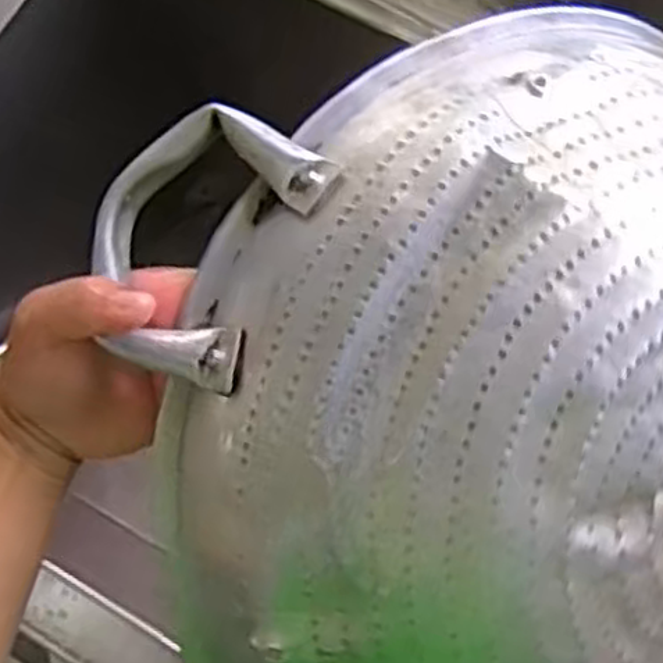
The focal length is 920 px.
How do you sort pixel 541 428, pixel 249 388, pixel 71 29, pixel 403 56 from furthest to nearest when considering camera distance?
pixel 71 29 > pixel 403 56 > pixel 249 388 > pixel 541 428

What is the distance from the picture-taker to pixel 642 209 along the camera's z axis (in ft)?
1.22

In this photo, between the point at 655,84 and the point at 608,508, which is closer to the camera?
the point at 608,508

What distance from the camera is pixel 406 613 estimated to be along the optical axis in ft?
1.20

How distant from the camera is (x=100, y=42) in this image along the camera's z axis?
0.84m

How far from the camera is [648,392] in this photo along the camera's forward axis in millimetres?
364

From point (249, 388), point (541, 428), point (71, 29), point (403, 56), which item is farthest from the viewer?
point (71, 29)

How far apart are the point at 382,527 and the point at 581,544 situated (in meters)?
0.08

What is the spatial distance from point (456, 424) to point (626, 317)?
0.08 meters

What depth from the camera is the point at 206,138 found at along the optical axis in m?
0.42

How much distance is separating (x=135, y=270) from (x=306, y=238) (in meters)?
0.08

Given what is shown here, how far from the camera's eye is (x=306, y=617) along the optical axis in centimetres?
38.4

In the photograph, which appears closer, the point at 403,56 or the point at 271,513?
the point at 271,513

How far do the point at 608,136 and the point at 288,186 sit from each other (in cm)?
14.3

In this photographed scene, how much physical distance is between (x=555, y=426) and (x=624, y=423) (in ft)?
0.10

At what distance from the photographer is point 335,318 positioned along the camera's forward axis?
0.38 metres

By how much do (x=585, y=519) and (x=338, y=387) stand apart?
4.46 inches

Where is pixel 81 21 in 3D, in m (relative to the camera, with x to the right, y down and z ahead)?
(-0.207, -0.260, 0.813)

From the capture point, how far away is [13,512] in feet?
1.45

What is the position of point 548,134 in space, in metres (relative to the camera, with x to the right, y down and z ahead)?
(0.094, -0.086, 0.394)

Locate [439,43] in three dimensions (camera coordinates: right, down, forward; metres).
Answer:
(0.053, -0.139, 0.446)

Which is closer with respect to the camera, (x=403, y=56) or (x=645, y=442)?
(x=645, y=442)

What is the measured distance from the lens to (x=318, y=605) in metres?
0.38
